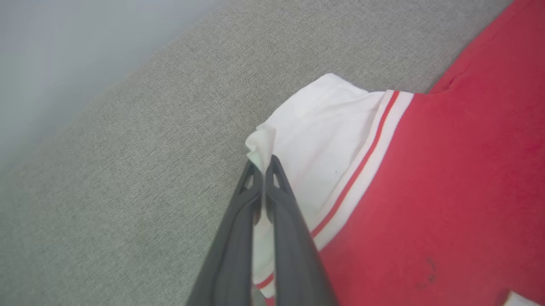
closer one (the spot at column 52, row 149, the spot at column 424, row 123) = the spot at column 424, row 123
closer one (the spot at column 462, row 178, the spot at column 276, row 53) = the spot at column 462, row 178
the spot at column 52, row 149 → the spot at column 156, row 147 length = 0.106 metres
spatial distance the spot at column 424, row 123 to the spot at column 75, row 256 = 0.277 metres
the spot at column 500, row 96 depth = 0.156 metres
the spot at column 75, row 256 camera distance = 0.145 metres
